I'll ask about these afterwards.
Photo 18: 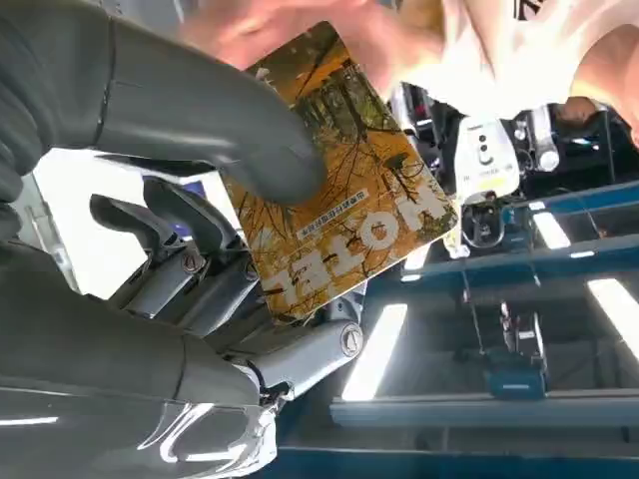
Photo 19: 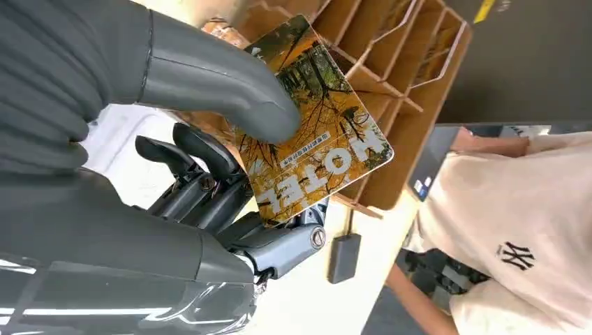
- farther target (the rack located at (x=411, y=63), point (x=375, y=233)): Point (x=375, y=233).
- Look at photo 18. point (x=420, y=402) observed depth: 7.7 feet.
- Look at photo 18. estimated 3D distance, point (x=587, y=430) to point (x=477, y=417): 1.7 feet.
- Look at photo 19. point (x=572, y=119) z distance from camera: 0.7 feet.
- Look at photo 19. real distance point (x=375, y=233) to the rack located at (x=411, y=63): 1.1 feet.
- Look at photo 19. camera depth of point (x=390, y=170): 0.9 feet.
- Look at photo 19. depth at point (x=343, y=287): 1.6 feet.
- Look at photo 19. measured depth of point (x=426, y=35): 0.9 feet.
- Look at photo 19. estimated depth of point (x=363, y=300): 1.8 feet.
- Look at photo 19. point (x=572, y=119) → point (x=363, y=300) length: 1.4 feet.
